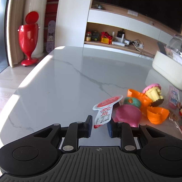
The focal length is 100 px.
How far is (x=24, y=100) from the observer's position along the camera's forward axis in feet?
0.664

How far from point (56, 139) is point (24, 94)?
0.650 feet

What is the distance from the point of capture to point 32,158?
46 mm

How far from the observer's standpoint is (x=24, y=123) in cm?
15.9

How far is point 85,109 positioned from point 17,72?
4.029 feet

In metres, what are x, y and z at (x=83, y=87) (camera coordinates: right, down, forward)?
(-0.018, -0.008, 0.268)

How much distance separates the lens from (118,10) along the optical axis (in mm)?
1245

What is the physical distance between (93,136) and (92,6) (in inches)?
65.54

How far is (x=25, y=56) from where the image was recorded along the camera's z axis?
1329 mm

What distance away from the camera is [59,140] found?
0.080 m

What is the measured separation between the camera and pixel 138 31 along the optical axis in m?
1.293

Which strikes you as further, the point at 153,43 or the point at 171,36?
the point at 153,43

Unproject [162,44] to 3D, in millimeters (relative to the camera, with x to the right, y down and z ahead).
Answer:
(316, -214, 361)

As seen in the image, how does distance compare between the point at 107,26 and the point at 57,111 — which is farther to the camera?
the point at 107,26

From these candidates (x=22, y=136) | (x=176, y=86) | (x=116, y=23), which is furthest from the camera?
(x=116, y=23)

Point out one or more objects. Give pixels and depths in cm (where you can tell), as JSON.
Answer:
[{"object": "red bin", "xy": [28, 42], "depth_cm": 101.2}, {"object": "red-and-white snack packet", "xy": [105, 110]}, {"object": "marble table", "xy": [65, 84], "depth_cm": 27.1}, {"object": "pink toy", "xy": [126, 113], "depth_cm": 17.1}]

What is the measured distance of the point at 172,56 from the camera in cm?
39.7

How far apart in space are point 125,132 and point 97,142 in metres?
0.093
